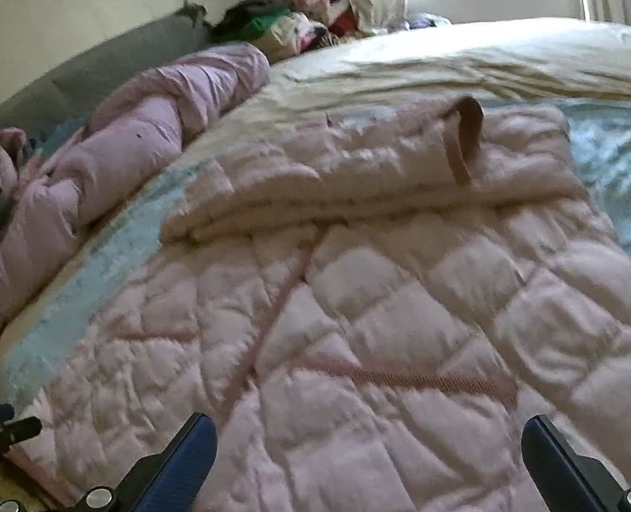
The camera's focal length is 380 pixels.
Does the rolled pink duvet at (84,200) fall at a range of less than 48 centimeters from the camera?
No
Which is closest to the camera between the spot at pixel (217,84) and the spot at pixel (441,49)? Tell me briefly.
the spot at pixel (441,49)
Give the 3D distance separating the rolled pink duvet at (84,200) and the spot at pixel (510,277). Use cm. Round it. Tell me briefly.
The distance is about 97 centimeters.
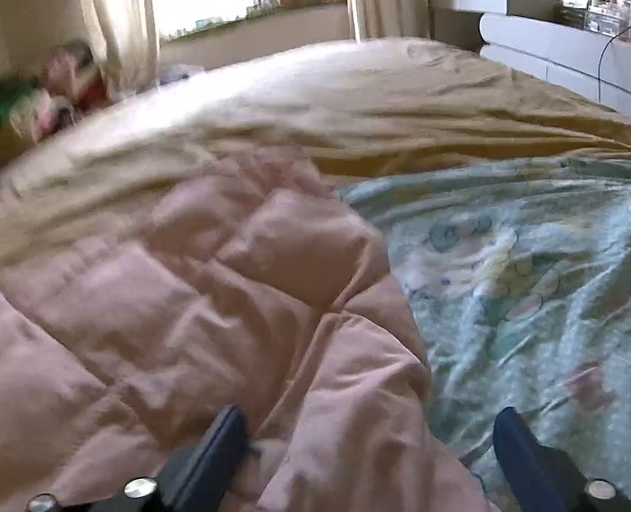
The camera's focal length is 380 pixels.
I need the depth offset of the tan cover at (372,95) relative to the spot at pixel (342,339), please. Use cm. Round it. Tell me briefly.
My estimate is 41 centimeters.
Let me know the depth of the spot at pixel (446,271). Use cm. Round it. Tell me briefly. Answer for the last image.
Approximately 22 centimeters.
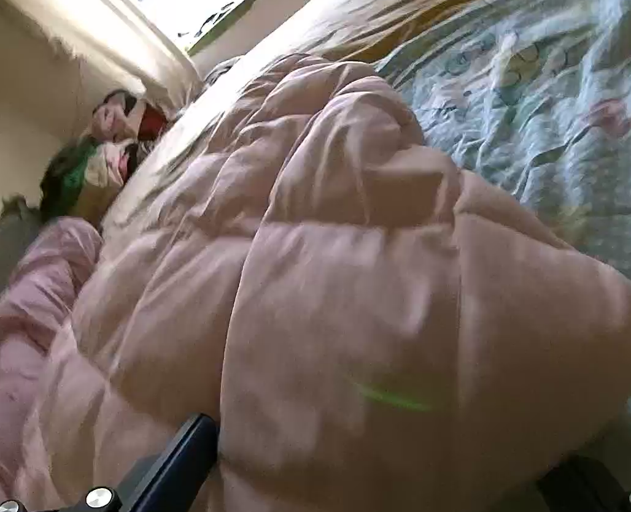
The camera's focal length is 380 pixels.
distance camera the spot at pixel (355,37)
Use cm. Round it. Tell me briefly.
It's about 44 centimeters away.
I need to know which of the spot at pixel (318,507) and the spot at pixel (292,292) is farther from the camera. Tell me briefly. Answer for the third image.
I think the spot at pixel (292,292).
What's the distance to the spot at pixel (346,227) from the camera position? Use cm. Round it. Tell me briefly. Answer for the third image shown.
10 centimeters or so.
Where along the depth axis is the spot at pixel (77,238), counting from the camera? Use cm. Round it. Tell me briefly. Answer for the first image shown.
Its depth is about 86 centimeters.
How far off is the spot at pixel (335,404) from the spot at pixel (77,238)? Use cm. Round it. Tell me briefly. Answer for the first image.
I'd say 93 centimeters.
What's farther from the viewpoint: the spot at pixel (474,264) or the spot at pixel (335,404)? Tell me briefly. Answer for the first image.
That's the spot at pixel (474,264).
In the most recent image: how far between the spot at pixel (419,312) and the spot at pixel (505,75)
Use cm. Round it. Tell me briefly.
Close to 21 centimeters.
